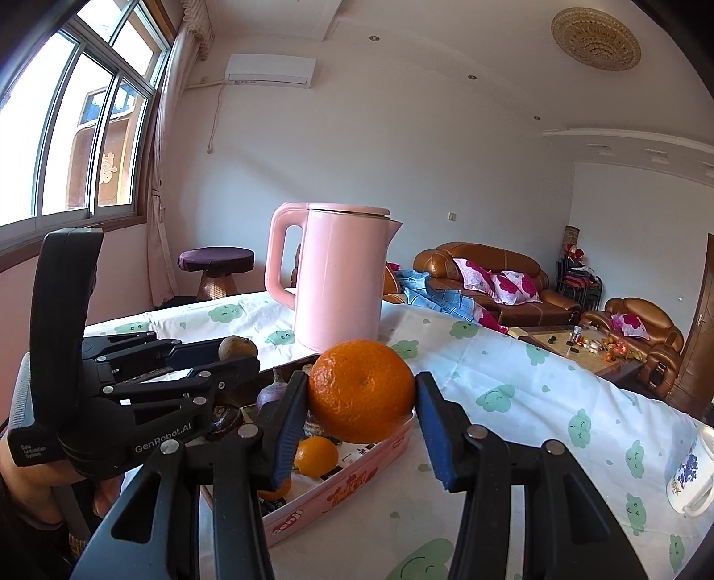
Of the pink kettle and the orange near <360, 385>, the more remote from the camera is the pink kettle.
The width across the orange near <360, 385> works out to 4.3 centimeters.
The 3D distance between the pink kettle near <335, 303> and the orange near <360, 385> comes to 28.1 centimeters.
